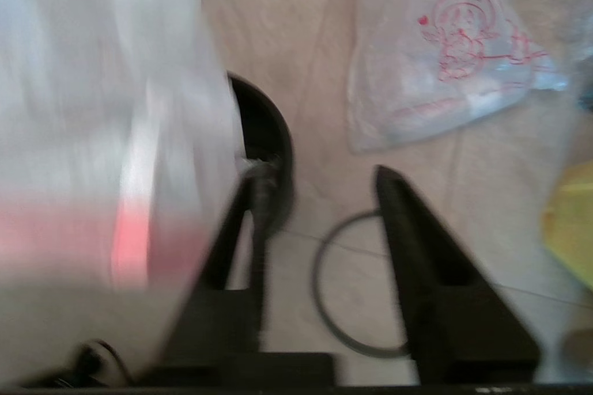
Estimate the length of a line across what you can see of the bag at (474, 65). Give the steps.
Actual span ≈ 32.1 cm
Endpoints: (351, 65), (554, 65)
Apparent span = 554 - 351 = 203 px
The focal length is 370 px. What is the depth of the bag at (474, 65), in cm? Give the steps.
Depth = focal length × actual span / apparent span = 370 × 32.1 / 203 = 58.5 cm
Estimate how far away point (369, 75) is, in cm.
62.4
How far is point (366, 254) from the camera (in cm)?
65.5
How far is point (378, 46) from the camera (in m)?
0.612
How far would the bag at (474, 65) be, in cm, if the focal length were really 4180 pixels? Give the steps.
Depth = focal length × actual span / apparent span = 4180 × 32.1 / 203 = 661.0 cm
